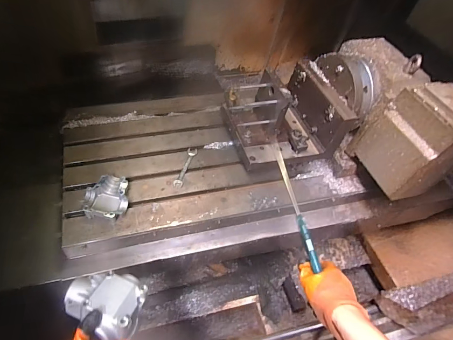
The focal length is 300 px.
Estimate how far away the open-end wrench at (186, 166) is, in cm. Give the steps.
Edge pixels: (194, 148), (175, 187)
Physical span across the line of sight ~ 15.5 cm
Span in the image = sqrt((194 - 175)**2 + (187 - 148)**2) = 43 px
Depth = focal length * physical span / span in the image = 300 * 15.5 / 43 = 108.1 cm
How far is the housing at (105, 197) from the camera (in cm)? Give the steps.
Edge pixels: (83, 201), (129, 202)
Physical span across the line of sight ~ 14.6 cm
Span in the image = sqrt((129 - 83)**2 + (202 - 201)**2) = 46 px
Depth = focal length * physical span / span in the image = 300 * 14.6 / 46 = 95.2 cm
